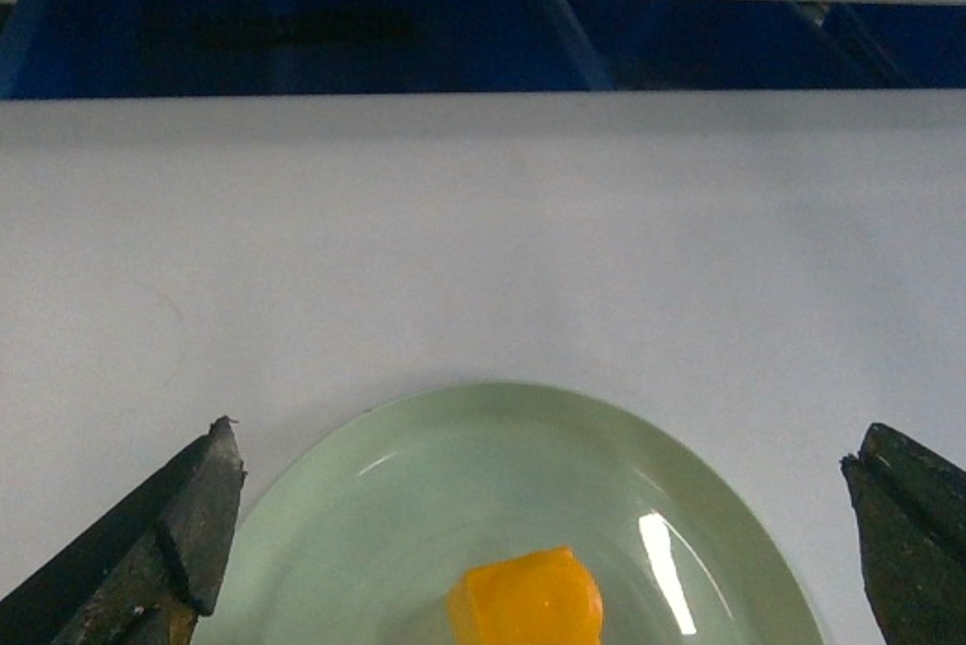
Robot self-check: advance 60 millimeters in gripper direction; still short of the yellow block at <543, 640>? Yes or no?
No.
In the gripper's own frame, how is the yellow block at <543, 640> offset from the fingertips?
8 millimeters to the right, 88 millimeters down and 33 millimeters forward.
